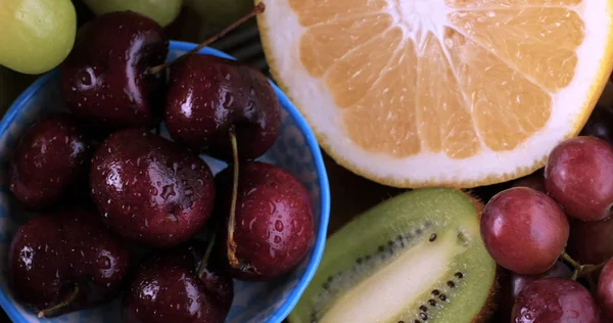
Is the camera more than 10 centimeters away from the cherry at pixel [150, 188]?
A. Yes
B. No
A
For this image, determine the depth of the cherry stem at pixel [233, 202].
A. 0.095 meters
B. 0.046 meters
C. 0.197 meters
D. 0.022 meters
C
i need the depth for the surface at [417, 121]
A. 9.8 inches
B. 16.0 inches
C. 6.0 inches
A
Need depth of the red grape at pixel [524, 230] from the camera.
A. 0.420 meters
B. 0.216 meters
B
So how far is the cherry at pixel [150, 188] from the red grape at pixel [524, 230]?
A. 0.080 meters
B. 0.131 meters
A
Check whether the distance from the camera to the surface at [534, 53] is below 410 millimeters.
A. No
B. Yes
B
